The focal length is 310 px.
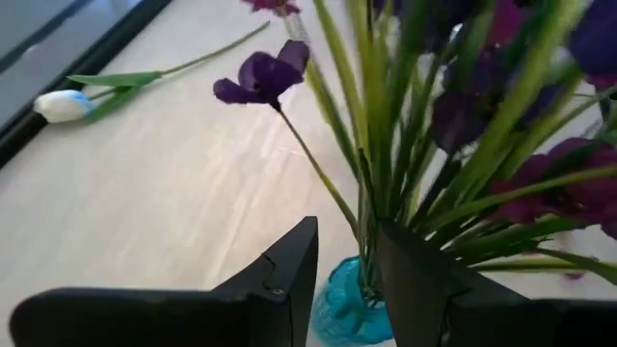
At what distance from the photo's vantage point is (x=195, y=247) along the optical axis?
0.31 metres

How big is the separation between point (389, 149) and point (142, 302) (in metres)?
0.10

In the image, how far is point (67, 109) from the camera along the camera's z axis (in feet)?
1.11

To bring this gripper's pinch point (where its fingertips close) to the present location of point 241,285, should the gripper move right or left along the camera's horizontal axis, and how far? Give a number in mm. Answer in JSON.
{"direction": "left", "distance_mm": 24}

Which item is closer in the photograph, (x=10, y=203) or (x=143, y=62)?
(x=10, y=203)

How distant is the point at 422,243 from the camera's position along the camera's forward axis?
8.4 centimetres

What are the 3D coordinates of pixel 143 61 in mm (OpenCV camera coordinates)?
(-229, -156, 421)

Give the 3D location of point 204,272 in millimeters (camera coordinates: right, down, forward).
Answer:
(-103, 93, 301)

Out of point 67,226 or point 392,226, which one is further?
point 67,226

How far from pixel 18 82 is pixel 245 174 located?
0.29m

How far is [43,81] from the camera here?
366 millimetres

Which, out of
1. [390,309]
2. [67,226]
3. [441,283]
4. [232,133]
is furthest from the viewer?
[232,133]

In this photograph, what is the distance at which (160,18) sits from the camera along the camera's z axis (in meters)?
0.47

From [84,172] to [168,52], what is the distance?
0.664 feet

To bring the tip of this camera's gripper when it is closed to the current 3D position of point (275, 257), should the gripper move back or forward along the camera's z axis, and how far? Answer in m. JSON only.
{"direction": "back", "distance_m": 0.037}

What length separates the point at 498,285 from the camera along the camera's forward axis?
63 millimetres

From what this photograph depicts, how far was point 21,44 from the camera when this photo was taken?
399 millimetres

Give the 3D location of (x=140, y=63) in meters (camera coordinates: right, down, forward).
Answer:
(-0.231, -0.153, 0.418)

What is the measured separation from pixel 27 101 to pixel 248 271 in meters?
0.43

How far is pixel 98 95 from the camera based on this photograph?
0.37m

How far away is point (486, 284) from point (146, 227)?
324 millimetres

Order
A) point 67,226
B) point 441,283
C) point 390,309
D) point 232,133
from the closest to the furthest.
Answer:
point 441,283 < point 390,309 < point 67,226 < point 232,133

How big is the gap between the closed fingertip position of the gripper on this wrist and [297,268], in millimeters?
43

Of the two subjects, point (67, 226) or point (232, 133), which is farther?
point (232, 133)

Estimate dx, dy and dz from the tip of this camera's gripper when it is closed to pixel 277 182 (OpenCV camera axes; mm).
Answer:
(-50, -12, 249)

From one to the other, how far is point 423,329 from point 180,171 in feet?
1.09

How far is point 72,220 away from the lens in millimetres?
307
